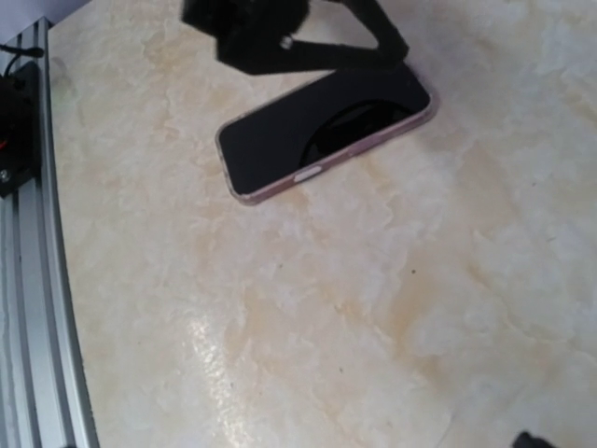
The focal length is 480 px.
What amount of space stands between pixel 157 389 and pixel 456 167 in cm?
23.0

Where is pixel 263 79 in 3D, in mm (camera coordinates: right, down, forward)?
(-25, -117, 376)

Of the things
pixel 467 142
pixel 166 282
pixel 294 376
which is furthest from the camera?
pixel 166 282

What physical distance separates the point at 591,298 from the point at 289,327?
6.58 inches

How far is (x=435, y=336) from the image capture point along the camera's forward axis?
0.797ft

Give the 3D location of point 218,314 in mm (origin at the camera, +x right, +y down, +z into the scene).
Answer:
(-47, 55, 290)

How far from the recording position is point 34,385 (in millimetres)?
307

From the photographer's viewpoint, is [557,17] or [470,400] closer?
[470,400]

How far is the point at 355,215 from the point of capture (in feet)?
0.957

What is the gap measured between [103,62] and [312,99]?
0.886 ft

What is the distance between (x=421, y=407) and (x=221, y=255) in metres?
0.156

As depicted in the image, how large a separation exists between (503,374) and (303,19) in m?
0.193

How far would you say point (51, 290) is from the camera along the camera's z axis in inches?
13.54

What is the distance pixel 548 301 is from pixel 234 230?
0.196 meters

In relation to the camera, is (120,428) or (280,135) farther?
(280,135)

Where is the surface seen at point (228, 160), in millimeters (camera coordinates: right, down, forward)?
(-47, -46, 334)

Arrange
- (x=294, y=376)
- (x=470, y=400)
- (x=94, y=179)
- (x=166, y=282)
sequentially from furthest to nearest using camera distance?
1. (x=94, y=179)
2. (x=166, y=282)
3. (x=294, y=376)
4. (x=470, y=400)

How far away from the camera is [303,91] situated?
343mm

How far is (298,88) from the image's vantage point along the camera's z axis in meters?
0.346

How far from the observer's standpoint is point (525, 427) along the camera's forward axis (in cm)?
20.7

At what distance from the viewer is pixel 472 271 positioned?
252 mm

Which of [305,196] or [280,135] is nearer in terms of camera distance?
[305,196]

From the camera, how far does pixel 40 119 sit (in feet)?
1.507
